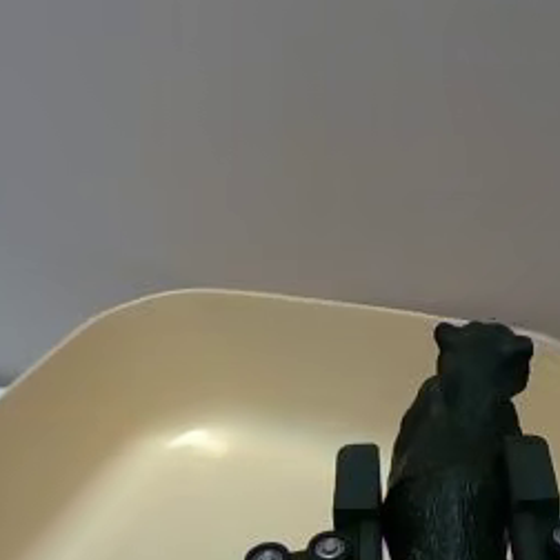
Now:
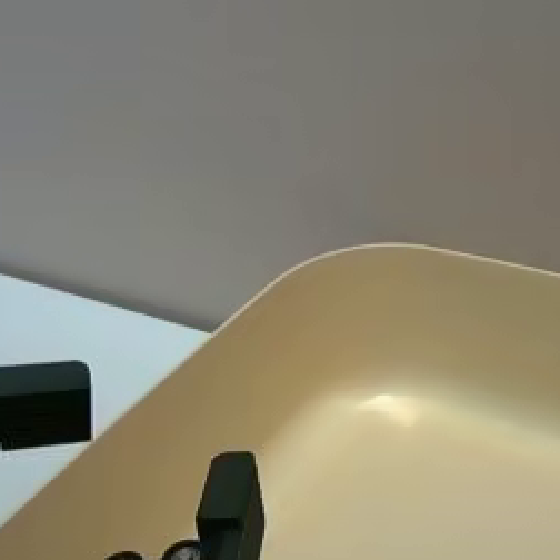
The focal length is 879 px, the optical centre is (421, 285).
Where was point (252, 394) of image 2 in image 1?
[63, 437]
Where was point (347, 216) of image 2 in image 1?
[146, 271]
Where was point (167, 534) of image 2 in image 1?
out of view
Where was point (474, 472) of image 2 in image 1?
[275, 488]
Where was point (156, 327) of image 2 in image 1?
out of view
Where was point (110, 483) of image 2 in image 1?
out of view
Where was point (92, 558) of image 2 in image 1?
out of view
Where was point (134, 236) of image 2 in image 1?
out of view
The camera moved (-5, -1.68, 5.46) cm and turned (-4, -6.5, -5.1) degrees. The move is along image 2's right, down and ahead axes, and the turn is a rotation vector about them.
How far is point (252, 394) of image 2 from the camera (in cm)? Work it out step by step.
Match in image 1: (63, 437)
Lens distortion: small
With the camera's turn undone = (63, 437) rotated by (4, 6.5, 5.1) degrees = (168, 343)
Parallax in x = 168 − 252 = -84 px
Pixels from centre = 168 − 421 = -253 px
Depth = (focal length × move right − pixels from centre × move ahead) / parallax = (879 × (-5) − (-253) × 5.46) / (-84) = (-4395 − (-1381.38)) / (-84) = -3013.62 / (-84) = 35.9 cm
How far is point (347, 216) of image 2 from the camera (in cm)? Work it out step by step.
Match in image 1: (146, 271)
Lens distortion: small
With the camera's turn undone = (146, 271) rotated by (4, 6.5, 5.1) degrees = (256, 191)
Parallax in x = 256 − 347 = -91 px
Pixels from centre = 256 − 421 = -165 px
Depth = (focal length × move right − pixels from centre × move ahead) / parallax = (879 × (-5) − (-165) × 5.46) / (-91) = (-4395 − (-900.9)) / (-91) = -3494.1 / (-91) = 38.4 cm
